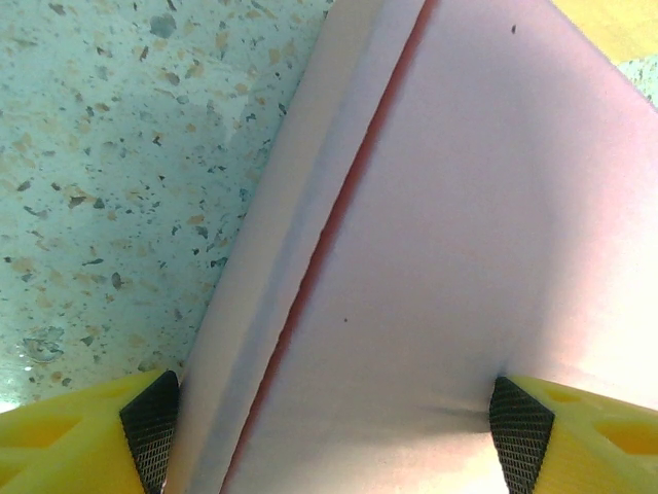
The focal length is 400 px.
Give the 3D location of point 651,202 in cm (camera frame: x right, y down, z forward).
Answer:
(7.5, -1.0, 9.2)

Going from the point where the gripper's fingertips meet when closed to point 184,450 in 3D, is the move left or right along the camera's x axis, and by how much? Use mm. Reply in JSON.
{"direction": "left", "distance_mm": 30}

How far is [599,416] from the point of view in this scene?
69 mm

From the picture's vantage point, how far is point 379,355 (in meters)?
0.076

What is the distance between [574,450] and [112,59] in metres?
0.109

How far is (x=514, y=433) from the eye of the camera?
3.24 inches

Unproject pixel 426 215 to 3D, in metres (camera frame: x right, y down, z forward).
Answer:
(0.018, -0.006, 0.073)

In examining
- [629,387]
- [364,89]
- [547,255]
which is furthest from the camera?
[629,387]

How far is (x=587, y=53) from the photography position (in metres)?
0.077

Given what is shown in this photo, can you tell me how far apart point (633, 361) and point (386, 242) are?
0.278 feet

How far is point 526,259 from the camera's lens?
0.083m

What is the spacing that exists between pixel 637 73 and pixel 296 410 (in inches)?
6.09

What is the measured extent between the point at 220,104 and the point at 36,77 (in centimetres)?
3.4

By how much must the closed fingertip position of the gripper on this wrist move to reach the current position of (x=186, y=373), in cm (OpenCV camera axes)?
(-3.5, -0.5, 0.0)

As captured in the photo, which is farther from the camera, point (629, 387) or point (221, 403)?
point (629, 387)

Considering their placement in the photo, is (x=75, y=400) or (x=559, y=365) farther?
(x=559, y=365)

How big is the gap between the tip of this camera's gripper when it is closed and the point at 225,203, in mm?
51

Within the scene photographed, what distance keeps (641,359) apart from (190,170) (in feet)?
0.410

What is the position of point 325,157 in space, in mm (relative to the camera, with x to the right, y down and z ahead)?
(-1, -14, 65)

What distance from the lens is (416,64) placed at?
0.216 feet

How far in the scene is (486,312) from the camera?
8.3cm

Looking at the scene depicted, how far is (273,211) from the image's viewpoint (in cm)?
7.4

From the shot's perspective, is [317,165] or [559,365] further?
[559,365]

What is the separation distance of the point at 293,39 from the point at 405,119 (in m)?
0.040

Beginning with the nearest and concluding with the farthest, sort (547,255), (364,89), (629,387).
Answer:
(364,89) < (547,255) < (629,387)

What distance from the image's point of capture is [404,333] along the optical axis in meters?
0.077

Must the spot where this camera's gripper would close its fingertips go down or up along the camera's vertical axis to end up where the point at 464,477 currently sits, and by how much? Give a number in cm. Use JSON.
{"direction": "down", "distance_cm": 2.0}
